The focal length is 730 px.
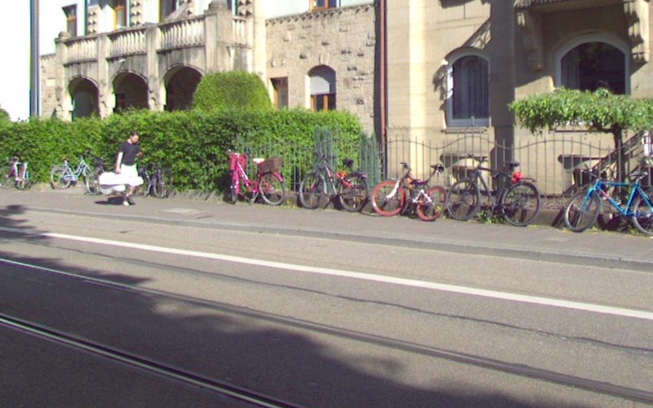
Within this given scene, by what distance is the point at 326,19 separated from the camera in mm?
21898

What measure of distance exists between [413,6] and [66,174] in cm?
1154

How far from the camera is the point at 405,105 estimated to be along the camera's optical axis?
20052 millimetres

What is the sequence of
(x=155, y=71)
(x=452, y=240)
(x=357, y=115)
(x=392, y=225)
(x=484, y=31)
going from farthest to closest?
1. (x=155, y=71)
2. (x=357, y=115)
3. (x=484, y=31)
4. (x=392, y=225)
5. (x=452, y=240)

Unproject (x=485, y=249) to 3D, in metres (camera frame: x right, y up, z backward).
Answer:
(2.12, -0.58, -9.75)

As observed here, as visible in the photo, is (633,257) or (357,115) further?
(357,115)

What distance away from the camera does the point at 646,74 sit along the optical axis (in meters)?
15.7

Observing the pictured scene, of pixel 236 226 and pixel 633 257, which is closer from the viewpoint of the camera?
pixel 633 257

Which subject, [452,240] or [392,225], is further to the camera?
[392,225]

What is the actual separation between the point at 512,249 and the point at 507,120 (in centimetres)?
952

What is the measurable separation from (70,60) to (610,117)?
21.8m

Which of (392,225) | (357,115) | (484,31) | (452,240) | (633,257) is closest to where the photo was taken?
(633,257)

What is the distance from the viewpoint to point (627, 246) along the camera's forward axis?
9606mm

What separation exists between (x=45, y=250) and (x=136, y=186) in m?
5.89

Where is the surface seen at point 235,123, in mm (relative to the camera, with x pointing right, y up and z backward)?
(-2036, 1739, -16160)

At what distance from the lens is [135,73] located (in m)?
25.1

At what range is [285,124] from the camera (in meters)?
17.4

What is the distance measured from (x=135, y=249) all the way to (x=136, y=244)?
552 millimetres

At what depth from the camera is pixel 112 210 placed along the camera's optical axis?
1637 cm

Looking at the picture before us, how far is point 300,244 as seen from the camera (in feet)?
35.6

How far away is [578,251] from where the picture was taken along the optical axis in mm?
9275

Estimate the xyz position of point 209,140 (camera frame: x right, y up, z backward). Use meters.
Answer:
(-2.66, 1.42, -16.65)

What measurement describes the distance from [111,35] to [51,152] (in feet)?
19.1
